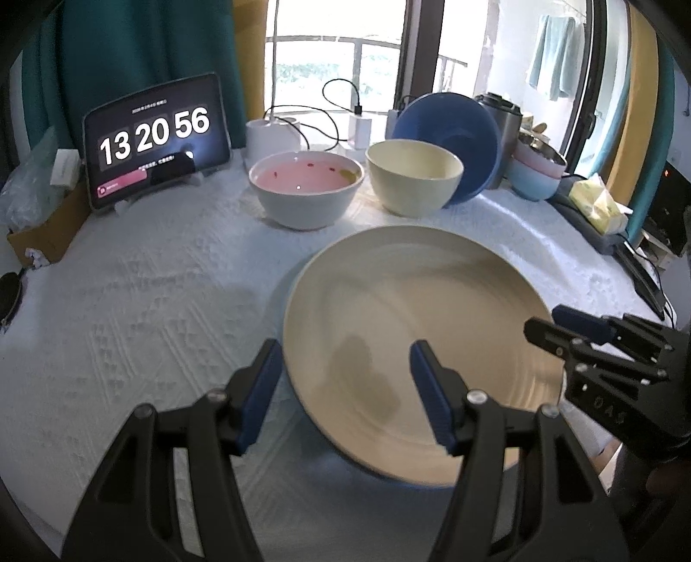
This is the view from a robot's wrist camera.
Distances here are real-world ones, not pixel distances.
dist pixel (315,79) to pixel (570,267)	1975 mm
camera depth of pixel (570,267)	266 mm
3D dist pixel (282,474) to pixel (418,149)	375 mm
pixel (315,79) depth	1522 mm
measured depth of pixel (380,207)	319 mm
